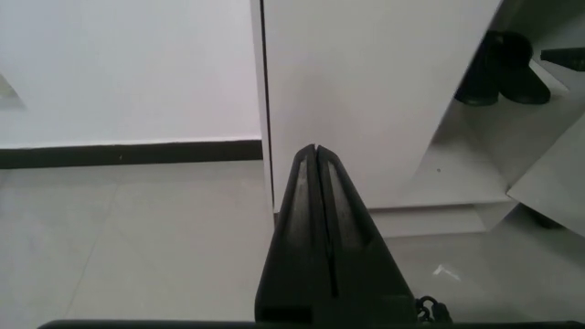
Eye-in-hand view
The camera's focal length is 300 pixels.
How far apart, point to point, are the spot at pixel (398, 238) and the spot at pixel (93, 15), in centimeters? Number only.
67.0
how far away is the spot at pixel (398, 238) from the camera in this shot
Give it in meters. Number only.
0.601
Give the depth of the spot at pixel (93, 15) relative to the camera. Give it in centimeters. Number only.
46.6
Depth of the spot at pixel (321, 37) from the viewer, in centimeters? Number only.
27.3
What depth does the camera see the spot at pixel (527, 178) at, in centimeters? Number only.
46.7
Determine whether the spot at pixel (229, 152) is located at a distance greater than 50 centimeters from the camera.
yes
